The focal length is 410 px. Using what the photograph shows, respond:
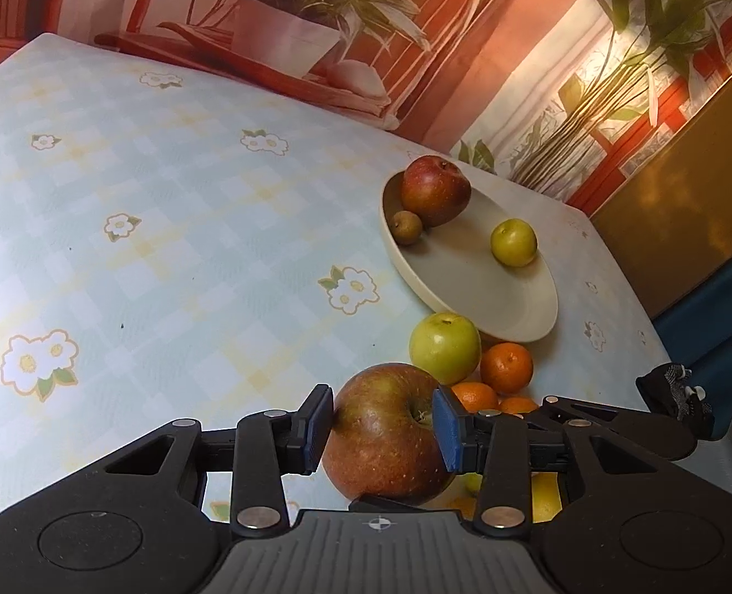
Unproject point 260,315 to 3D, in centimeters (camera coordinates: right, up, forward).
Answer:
(-6.4, -1.1, 24.4)

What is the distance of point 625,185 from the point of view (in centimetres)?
73.4

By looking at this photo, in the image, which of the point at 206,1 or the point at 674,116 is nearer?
the point at 206,1

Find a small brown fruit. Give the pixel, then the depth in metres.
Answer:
(407, 226), 0.329 metres

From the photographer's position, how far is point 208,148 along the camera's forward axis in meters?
0.31

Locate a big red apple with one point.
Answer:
[386,435]

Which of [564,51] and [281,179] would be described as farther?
[564,51]

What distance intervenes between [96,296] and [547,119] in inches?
27.11

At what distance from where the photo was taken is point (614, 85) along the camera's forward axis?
544mm

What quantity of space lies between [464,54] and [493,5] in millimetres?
89

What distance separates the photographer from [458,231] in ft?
1.30

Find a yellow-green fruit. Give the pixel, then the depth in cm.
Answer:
[514,242], 37.9 cm

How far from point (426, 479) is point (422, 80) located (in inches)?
21.68

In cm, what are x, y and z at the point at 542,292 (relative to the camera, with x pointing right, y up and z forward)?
(17.4, 0.4, 38.6)

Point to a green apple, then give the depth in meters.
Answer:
(445, 348), 0.248 meters

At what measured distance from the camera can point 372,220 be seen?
350 millimetres

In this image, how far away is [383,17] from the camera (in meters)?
0.45

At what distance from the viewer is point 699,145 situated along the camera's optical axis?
1.944ft

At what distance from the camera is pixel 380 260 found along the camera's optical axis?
1.063ft

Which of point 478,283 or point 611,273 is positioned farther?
point 611,273

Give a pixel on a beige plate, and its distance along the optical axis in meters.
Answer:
(478, 288), 0.360 meters

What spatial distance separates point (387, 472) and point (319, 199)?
246 millimetres
